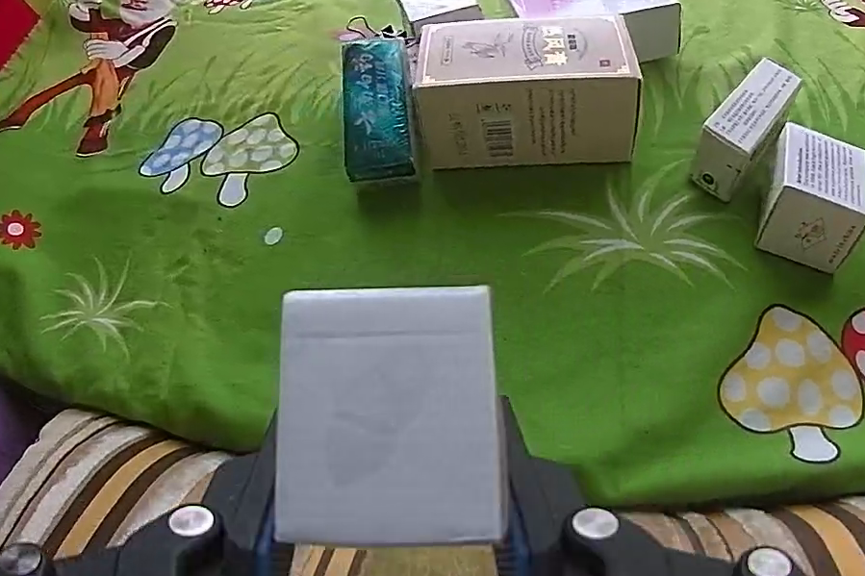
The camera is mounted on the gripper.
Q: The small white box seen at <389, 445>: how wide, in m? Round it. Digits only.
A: 0.03
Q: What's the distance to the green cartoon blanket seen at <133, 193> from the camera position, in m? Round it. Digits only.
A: 0.31
